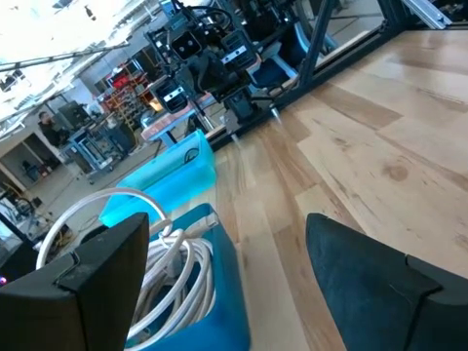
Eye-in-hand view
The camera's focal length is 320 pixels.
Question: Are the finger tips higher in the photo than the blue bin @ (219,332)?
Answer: yes

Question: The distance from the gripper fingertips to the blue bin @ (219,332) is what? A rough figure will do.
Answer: roughly 18cm

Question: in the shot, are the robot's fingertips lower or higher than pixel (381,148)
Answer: lower

